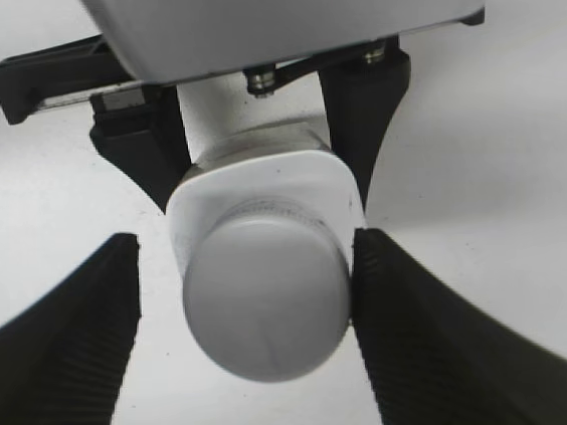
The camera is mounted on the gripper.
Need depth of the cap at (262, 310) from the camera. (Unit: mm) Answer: 112 mm or so.
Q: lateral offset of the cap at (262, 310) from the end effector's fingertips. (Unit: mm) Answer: Estimate: 4 mm right.
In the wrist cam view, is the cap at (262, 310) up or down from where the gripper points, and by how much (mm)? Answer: Looks like 3 mm down.
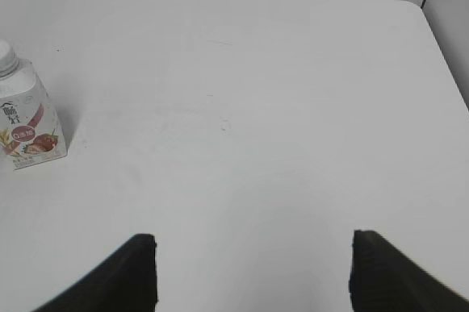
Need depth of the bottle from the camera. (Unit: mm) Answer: 412 mm or so.
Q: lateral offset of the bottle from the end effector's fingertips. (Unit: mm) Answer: Estimate: 229 mm left.
